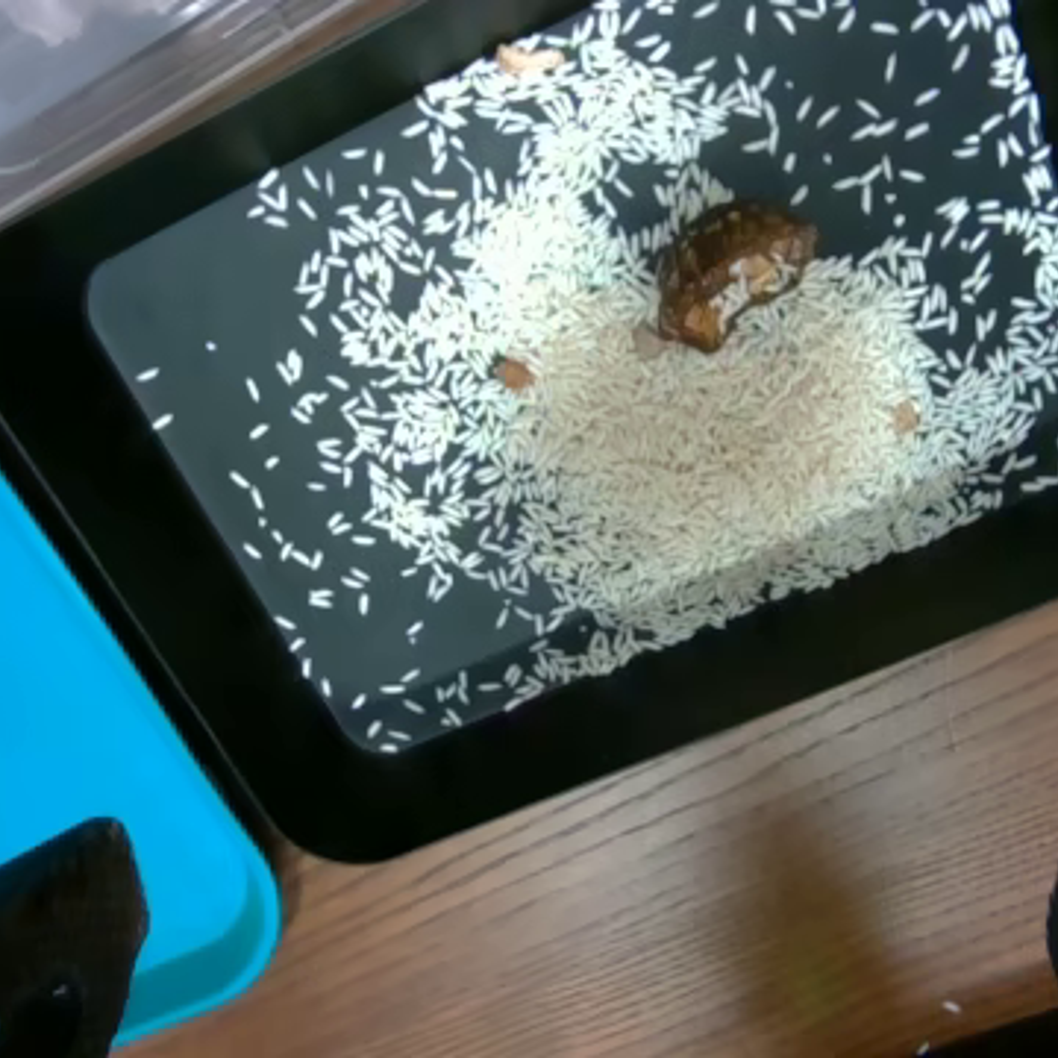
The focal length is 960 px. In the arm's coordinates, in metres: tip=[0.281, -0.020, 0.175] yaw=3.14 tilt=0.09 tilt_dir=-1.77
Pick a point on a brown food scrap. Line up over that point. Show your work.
Brown food scrap: pixel (739, 254)
Where the gripper would land: (584, 434)
Offset right in the picture ≈ 0.037 m
Offset up in the picture ≈ 0.050 m
Picture right, in the arm's axes = (cos(yaw), sin(yaw)) = (cos(3.14), sin(3.14)) = (-1.000, 0.002)
Picture up, in the arm's axes = (-sin(yaw), cos(yaw)) = (-0.002, -1.000)
Move = offset right * picture right + offset up * picture up = 0.037 * (-1.000, 0.002) + 0.050 * (-0.002, -1.000) = (-0.037, -0.050) m
New position = tip + move = (0.281, -0.020) + (-0.037, -0.050) = (0.244, -0.070) m
Distance to move = sqrt((-0.037)^2 + (-0.050)^2) = 0.062 m
Lined up already (within 0.02 m)? 0.062 >= 0.02, so no
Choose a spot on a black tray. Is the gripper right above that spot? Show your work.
Black tray: pixel (360, 806)
Where the gripper would land: (584, 434)
Offset right in the picture ≈ -0.067 m
Offset up in the picture ≈ -0.111 m
Picture right, in the arm's axes = (cos(yaw), sin(yaw)) = (cos(3.14), sin(3.14)) = (-1.000, 0.002)
Picture up, in the arm's axes = (-sin(yaw), cos(yaw)) = (-0.002, -1.000)
Move = offset right * picture right + offset up * picture up = -0.067 * (-1.000, 0.002) + (-0.111) * (-0.002, -1.000) = (0.067, 0.111) m
New position = tip + move = (0.281, -0.020) + (0.067, 0.111) = (0.348, 0.091) m
Distance to move = sqrt(0.067^2 + 0.111^2) = 0.130 m
Lined up (within 0.02 m)? 0.130 >= 0.02, so no
